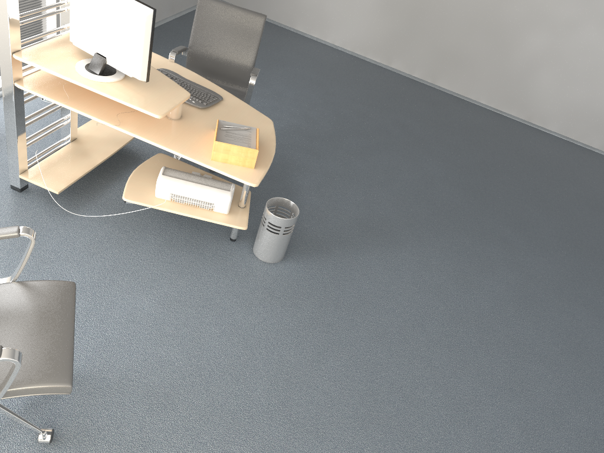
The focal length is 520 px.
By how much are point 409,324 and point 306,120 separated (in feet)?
7.99

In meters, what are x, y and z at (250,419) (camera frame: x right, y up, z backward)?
(-0.24, -0.90, -2.45)

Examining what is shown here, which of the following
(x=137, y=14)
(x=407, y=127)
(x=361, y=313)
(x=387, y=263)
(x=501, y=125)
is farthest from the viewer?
(x=501, y=125)

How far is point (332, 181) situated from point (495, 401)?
2.05 metres

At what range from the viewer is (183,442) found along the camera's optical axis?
2.28 m

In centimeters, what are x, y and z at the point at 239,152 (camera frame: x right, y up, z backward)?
(-32, 38, -266)

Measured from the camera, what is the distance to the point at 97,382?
2.38 meters

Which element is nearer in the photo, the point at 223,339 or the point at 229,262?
the point at 223,339

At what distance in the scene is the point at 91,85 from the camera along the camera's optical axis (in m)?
2.61

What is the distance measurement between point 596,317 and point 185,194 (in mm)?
3053

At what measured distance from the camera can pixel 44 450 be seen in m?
2.10

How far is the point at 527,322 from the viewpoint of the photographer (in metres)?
3.56

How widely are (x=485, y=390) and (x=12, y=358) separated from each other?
245 centimetres

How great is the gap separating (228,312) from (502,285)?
2063mm

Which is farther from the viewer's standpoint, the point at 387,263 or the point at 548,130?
the point at 548,130

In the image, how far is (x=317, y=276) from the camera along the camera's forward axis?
3329 mm

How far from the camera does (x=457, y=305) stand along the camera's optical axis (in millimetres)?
3491

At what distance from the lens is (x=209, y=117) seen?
3001mm

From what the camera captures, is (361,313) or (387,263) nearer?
(361,313)

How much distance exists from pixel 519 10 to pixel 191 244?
4840mm

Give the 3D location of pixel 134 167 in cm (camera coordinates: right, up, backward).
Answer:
(-117, 41, -366)

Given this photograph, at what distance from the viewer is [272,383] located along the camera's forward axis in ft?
8.64

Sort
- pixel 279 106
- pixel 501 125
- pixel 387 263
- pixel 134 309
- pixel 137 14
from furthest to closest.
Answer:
1. pixel 501 125
2. pixel 279 106
3. pixel 387 263
4. pixel 134 309
5. pixel 137 14
